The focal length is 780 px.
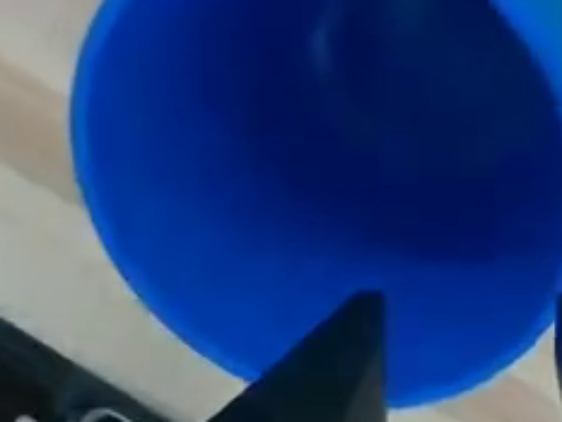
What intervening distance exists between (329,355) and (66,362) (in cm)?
23.9

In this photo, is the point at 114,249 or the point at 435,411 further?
the point at 435,411

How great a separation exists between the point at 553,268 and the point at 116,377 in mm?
207

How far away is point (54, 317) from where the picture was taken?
11.72 inches

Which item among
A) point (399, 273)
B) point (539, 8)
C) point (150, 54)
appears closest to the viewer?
point (539, 8)

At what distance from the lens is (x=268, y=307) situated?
0.515 ft

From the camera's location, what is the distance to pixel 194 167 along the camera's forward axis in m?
0.163

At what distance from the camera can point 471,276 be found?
0.160 metres

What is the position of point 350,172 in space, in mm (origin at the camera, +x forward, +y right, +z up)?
(204, 19, 10)

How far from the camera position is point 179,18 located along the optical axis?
144 millimetres

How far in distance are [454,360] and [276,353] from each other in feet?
0.108

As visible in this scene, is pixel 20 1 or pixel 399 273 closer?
pixel 399 273

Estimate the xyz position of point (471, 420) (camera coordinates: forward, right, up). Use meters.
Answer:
(0.248, 0.062, -0.068)

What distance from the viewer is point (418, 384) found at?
0.439 feet

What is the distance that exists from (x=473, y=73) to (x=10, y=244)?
0.176 metres

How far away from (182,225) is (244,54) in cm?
4.3

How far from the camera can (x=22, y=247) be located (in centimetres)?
28.8

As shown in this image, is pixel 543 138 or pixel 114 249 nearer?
pixel 114 249

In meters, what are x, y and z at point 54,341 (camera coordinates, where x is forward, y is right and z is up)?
(0.302, -0.080, -0.047)

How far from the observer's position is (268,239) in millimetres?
172

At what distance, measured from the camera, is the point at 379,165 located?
0.210 meters

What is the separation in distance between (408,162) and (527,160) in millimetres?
32

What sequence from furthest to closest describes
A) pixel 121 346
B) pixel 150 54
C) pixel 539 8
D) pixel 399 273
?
pixel 121 346
pixel 399 273
pixel 150 54
pixel 539 8
